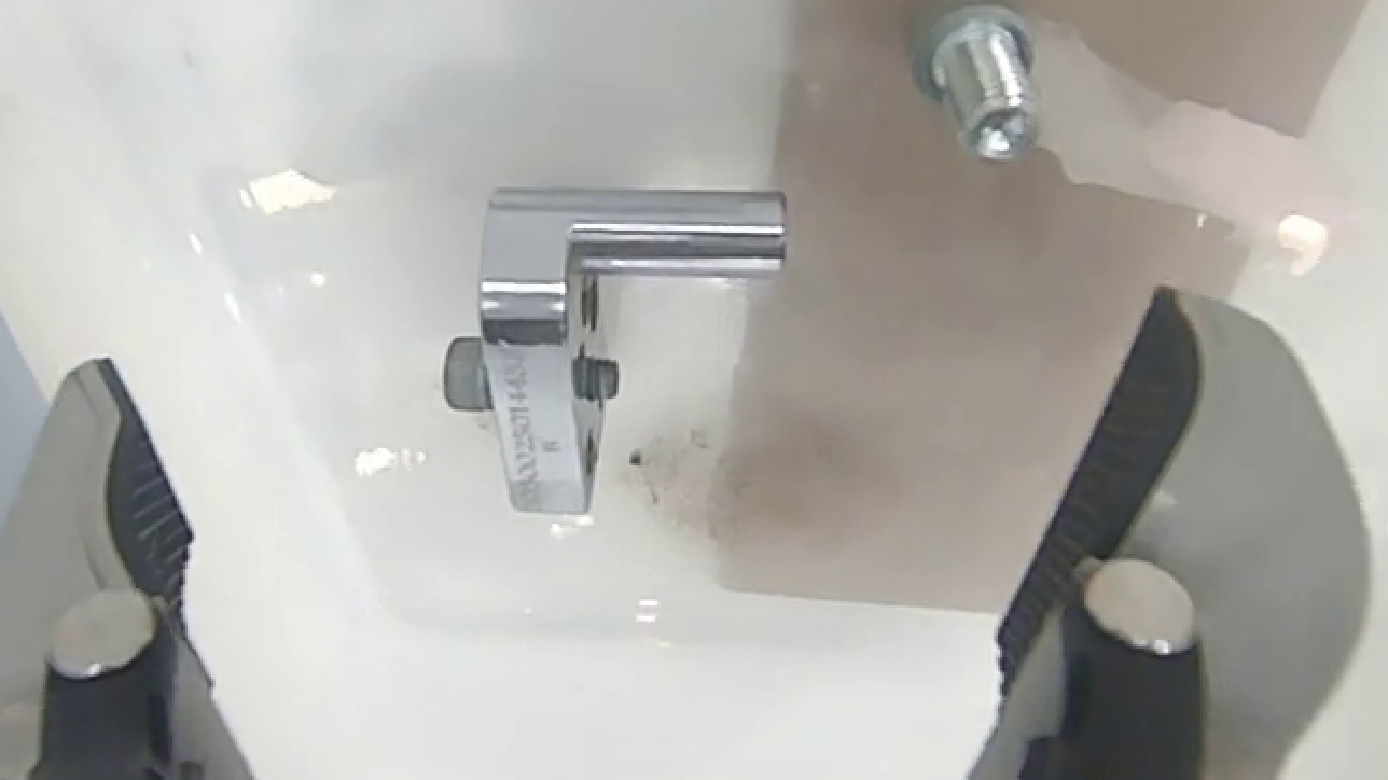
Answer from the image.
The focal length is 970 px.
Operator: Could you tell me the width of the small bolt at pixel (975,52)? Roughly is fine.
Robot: 12 mm
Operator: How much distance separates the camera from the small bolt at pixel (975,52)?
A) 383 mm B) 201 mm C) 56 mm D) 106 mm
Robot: D
